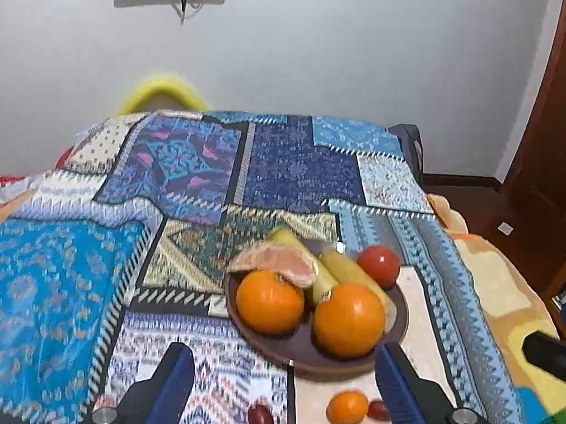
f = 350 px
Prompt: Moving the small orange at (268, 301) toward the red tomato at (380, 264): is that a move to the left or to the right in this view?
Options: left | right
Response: right

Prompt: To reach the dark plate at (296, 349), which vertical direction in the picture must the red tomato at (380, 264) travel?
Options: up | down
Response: down

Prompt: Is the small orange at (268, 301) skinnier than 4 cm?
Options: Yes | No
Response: No

